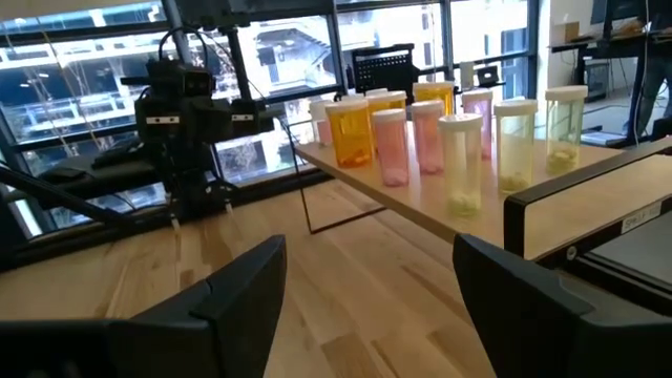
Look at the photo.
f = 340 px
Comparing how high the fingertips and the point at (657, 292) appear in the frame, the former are higher.
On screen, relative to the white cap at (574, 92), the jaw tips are lower.
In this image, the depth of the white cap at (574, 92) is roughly 0.24m.
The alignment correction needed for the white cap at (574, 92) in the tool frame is 0.15m right and 0.04m up.
